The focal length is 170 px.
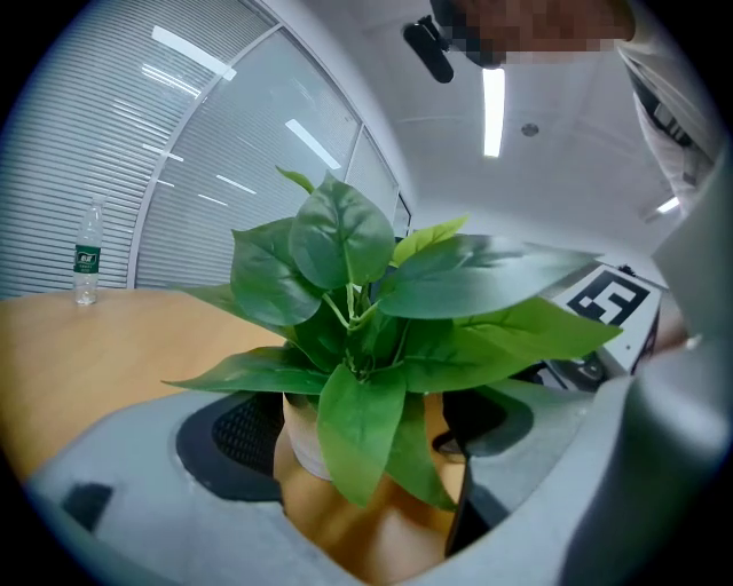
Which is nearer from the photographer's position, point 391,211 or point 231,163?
point 231,163

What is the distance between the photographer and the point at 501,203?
2.53m

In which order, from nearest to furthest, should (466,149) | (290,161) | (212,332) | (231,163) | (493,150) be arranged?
(212,332)
(231,163)
(290,161)
(493,150)
(466,149)

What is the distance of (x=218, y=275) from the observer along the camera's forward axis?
2.182 ft

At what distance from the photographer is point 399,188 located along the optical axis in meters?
2.35

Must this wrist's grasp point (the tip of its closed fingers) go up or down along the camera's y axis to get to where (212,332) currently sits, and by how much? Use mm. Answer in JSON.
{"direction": "down", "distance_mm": 35}

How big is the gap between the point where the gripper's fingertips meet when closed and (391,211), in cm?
249.0

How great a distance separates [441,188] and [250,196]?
3483mm

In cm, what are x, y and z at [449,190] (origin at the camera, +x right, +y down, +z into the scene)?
(163.3, -196.9, 295.6)

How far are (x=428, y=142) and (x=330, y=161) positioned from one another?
2.04 metres

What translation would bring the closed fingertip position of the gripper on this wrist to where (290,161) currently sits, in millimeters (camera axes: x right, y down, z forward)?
(-466, -825, 742)

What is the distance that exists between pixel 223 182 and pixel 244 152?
0.19 meters

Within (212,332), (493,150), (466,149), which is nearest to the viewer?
(212,332)

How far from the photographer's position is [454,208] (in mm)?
2954

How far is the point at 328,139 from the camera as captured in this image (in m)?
1.04

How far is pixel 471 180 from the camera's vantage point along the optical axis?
2619 millimetres

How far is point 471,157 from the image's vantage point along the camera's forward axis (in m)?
2.12

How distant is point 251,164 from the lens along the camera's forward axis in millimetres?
663

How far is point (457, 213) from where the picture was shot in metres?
2.93

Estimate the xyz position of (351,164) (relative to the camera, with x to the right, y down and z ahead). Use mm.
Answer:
(-138, -1115, 1332)

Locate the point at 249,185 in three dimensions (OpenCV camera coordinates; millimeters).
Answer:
(-589, -523, 693)

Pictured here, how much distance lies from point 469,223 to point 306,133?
3.04m

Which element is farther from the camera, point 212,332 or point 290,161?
point 290,161

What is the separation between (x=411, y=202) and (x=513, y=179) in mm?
1901

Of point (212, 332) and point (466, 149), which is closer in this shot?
point (212, 332)

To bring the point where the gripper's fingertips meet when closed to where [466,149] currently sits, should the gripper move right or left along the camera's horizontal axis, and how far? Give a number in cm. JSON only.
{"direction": "right", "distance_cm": 152.5}

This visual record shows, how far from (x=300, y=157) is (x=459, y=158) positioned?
2.71m
